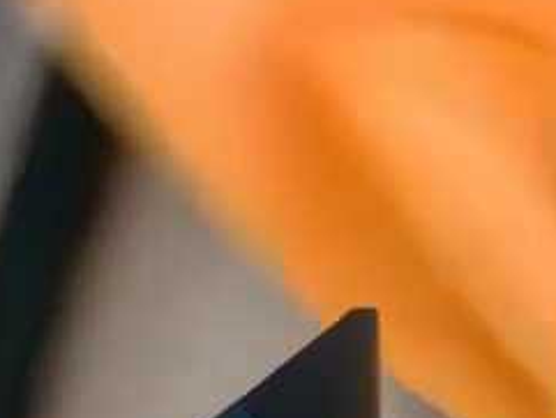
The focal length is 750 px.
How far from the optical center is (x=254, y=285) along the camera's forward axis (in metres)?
0.193

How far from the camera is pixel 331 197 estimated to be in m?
0.160

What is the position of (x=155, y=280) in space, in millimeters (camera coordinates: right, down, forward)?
(-30, 18, 200)

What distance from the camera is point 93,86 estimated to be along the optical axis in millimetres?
201

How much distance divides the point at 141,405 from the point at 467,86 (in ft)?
0.381

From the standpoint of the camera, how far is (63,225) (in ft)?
0.668

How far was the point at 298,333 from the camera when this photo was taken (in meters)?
0.189

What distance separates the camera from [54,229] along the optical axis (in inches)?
7.99

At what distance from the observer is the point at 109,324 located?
0.204 m

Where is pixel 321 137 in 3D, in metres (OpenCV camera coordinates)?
(0.010, -0.015, 0.159)

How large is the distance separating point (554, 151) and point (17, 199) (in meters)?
0.131

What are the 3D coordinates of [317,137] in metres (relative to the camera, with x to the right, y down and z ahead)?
(0.009, -0.015, 0.160)

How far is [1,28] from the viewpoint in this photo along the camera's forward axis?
20.1 cm

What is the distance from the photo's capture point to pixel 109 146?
0.203 metres

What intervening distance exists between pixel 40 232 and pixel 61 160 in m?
0.019
